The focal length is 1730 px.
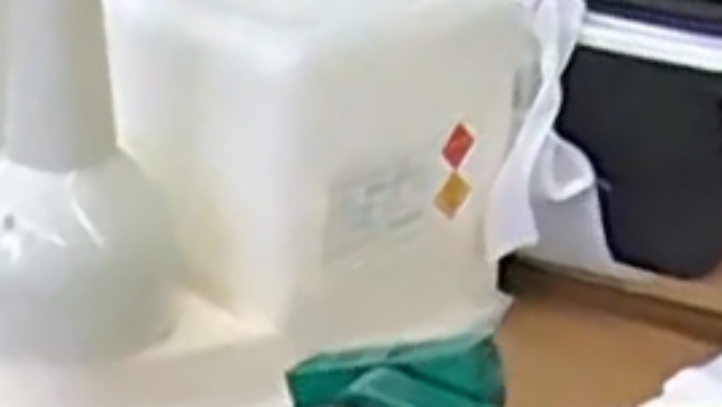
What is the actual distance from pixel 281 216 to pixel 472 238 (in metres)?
0.12

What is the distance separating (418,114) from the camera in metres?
0.74

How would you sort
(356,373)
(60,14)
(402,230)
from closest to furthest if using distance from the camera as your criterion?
(356,373) → (60,14) → (402,230)

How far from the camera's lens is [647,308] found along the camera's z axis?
0.78m

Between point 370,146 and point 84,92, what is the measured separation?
135 millimetres

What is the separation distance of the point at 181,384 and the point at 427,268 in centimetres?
13.0

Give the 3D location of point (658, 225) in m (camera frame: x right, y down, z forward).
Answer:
(0.135, 0.010, 0.806)

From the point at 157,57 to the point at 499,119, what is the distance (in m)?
0.16

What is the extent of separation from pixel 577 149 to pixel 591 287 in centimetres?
6.8

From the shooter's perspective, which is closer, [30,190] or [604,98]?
[30,190]

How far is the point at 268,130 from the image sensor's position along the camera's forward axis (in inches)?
25.83

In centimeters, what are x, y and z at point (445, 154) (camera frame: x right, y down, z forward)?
(3.5, -2.0, 73.2)

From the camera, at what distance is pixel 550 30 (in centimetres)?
77.1

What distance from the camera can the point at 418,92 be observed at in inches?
29.28

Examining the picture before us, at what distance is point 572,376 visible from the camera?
2.607ft

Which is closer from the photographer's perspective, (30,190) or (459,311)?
(30,190)

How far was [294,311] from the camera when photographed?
0.68 meters

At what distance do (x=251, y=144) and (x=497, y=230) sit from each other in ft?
0.51

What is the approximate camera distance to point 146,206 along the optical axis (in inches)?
26.87

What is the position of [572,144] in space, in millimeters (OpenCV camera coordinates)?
(91, -26, 756)

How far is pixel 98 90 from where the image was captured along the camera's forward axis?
634 mm

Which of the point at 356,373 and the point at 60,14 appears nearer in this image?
the point at 356,373

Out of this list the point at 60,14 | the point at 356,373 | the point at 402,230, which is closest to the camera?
the point at 356,373
